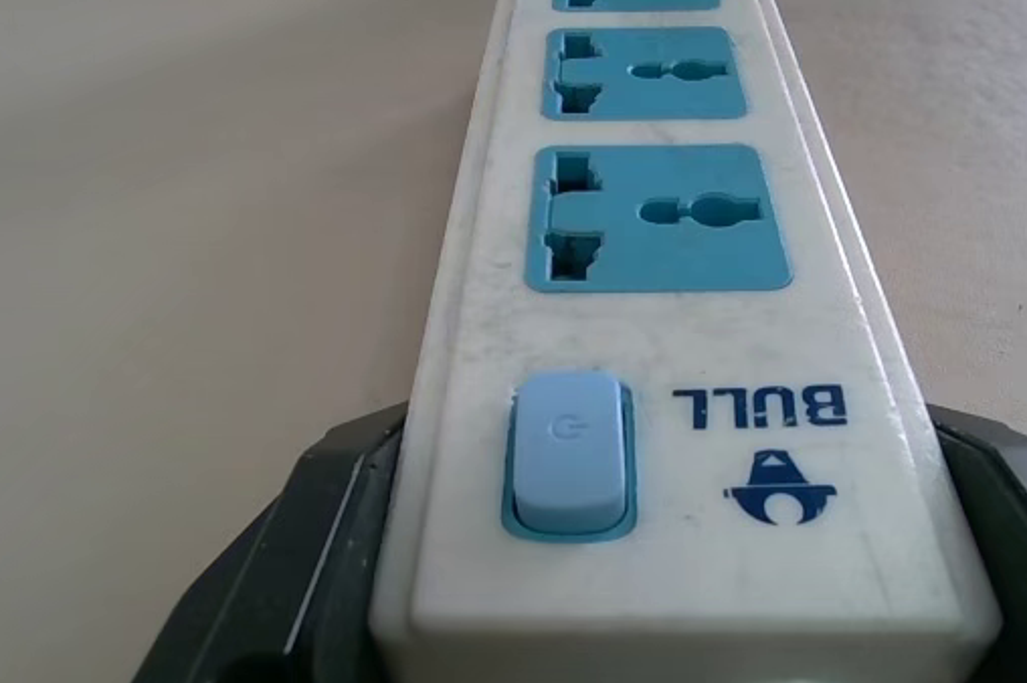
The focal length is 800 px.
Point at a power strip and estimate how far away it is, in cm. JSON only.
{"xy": [678, 532], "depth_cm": 7.3}
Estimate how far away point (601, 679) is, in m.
0.072
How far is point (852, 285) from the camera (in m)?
0.096
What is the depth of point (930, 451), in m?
0.078
